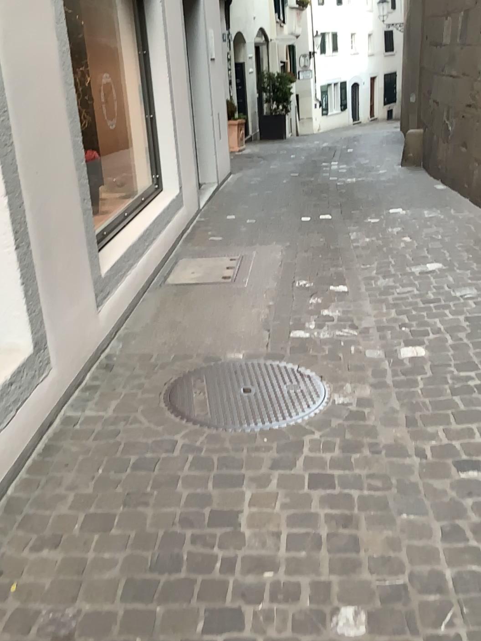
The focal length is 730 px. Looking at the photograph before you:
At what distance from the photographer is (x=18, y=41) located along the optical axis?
2.81m

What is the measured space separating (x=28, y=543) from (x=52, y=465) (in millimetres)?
455

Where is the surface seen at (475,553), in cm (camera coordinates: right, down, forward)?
(68, 67, 214)

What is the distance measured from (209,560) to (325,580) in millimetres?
351

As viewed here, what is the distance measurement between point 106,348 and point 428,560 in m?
2.09

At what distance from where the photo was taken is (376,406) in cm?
304

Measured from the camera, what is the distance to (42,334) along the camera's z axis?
9.71 feet

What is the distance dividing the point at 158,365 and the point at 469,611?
1970 mm

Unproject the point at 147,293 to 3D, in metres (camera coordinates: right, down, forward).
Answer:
(-0.58, -0.17, 4.59)

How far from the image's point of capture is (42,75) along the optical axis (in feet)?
9.70

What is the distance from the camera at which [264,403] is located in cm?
312

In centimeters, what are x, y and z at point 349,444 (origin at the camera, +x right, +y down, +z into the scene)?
(41, 47, 277)

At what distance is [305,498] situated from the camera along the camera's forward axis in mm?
2452

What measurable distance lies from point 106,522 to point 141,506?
0.43 ft

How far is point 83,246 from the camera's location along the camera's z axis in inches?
135

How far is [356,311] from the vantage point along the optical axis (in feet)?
13.5

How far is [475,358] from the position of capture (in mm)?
3357
